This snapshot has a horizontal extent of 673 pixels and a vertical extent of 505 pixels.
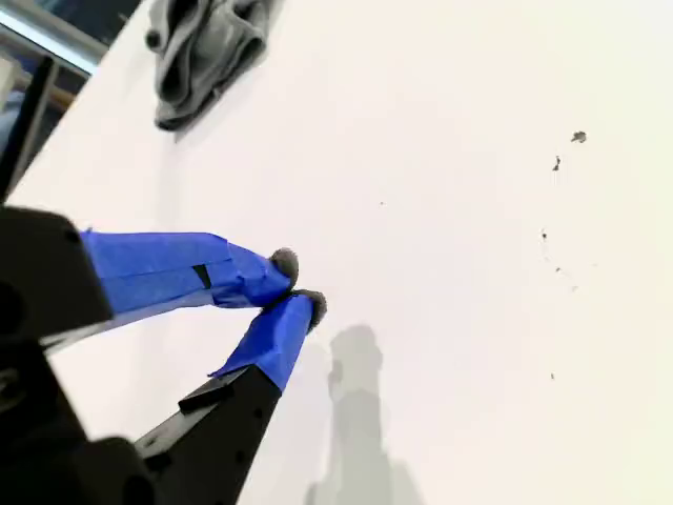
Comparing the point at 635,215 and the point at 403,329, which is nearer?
the point at 635,215

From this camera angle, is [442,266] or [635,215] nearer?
[635,215]

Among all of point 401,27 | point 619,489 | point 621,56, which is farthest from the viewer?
point 401,27

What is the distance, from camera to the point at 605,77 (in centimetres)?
13.0

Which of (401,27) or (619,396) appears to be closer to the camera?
(619,396)

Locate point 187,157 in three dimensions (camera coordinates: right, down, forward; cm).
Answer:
(-10.4, -6.4, 32.4)

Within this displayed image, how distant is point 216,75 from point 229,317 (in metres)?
0.181

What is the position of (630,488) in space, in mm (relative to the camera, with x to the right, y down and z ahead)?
(58, 48, 95)

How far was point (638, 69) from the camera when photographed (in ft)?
0.407

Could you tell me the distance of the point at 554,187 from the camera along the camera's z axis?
129 millimetres

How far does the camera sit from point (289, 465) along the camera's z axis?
16.1 cm

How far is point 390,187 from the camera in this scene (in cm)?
17.5

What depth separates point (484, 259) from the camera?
13.7 centimetres

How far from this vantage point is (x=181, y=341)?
23.7cm

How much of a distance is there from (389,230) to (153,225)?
0.700ft

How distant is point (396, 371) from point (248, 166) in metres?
0.156

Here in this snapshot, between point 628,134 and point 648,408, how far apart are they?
0.067 m

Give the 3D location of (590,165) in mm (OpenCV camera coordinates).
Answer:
(65, -22, 124)

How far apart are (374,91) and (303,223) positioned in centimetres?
6.4

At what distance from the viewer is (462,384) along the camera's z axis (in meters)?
0.128

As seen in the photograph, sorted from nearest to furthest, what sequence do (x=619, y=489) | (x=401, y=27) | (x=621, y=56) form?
(x=619, y=489) < (x=621, y=56) < (x=401, y=27)

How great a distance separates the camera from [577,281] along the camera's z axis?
0.116m

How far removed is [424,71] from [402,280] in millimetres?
86
